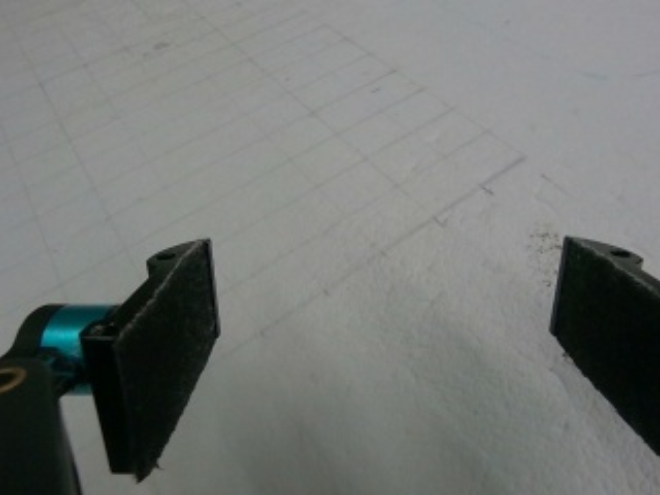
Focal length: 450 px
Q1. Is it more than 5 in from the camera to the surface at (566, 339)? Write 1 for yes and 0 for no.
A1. 0

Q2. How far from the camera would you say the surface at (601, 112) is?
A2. Roughly 7.2 in from the viewpoint.

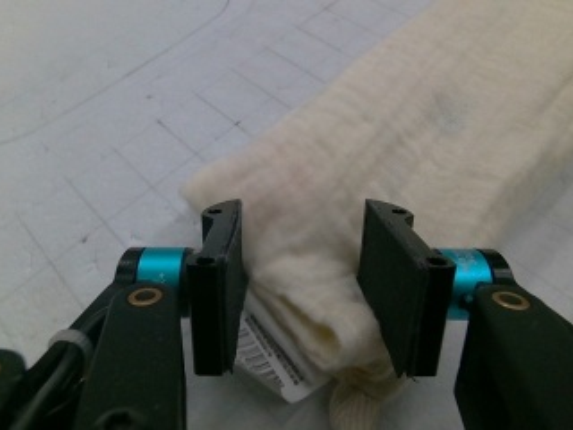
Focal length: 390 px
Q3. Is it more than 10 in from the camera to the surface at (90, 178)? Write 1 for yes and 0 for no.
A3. 0

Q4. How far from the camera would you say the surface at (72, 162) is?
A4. Roughly 5.4 in from the viewpoint.

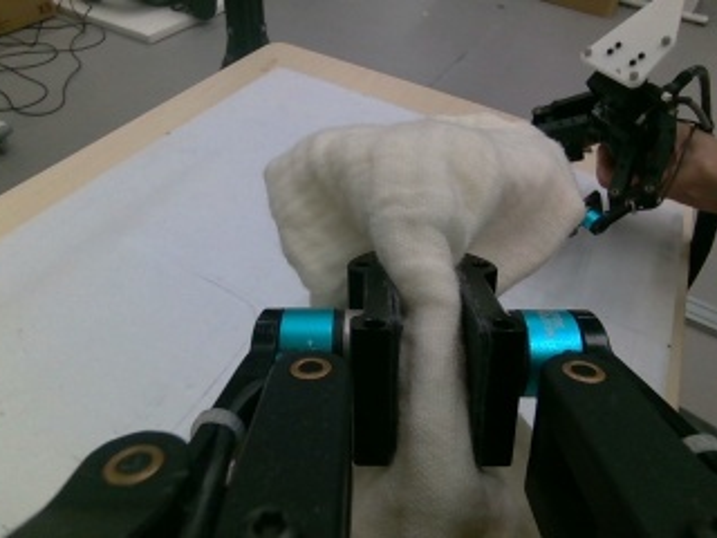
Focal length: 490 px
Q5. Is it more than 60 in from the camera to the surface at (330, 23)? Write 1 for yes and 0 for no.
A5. 1

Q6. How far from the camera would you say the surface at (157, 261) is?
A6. Roughly 15.3 in from the viewpoint.

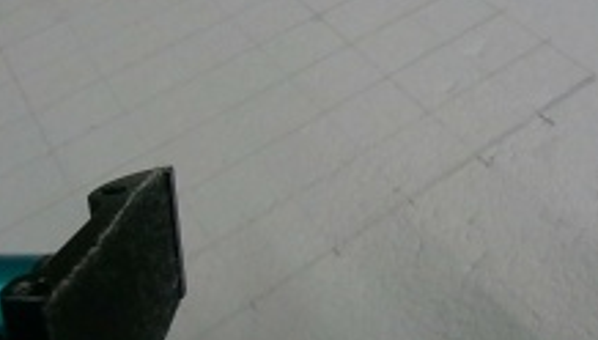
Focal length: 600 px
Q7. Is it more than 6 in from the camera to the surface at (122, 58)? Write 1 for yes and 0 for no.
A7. 1

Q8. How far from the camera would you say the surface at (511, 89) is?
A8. Roughly 6.7 in from the viewpoint.

